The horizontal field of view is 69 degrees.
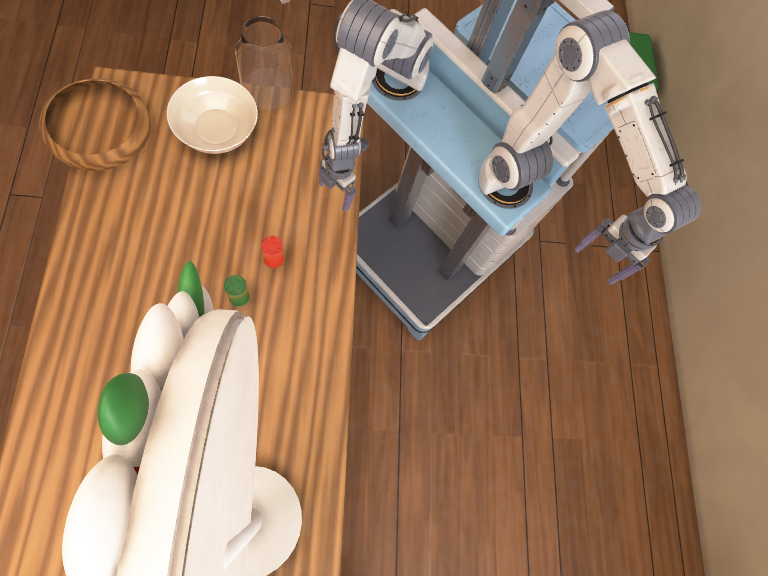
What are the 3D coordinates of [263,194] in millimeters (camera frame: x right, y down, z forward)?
(-361, -280, 1689)

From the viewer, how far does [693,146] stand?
2.542m

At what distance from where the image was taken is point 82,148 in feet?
5.417

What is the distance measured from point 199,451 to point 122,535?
94 millimetres

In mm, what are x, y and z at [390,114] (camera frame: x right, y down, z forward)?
(15, -413, 1340)

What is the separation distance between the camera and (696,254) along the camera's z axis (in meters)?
2.467

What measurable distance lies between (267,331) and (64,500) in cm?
62.9

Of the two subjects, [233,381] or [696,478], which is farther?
[696,478]

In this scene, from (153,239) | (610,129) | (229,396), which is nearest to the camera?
(229,396)

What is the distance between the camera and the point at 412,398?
233.9cm

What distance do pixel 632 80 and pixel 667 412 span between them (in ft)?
6.657

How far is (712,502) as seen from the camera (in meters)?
2.260

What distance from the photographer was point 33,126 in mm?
2495

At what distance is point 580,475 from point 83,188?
6.920 ft

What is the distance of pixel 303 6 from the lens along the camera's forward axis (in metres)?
2.911

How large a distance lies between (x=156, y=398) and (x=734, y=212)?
2.382m

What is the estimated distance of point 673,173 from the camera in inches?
34.48

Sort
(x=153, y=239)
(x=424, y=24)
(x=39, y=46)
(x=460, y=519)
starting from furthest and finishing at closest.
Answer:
(x=39, y=46) > (x=460, y=519) > (x=153, y=239) > (x=424, y=24)

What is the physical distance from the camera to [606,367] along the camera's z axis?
8.206ft

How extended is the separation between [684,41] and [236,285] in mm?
2450

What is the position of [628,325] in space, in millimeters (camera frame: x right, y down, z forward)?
(1121, 172, 2582)

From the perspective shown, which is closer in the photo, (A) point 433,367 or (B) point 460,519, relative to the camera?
(B) point 460,519

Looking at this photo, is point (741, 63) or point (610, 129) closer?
point (610, 129)
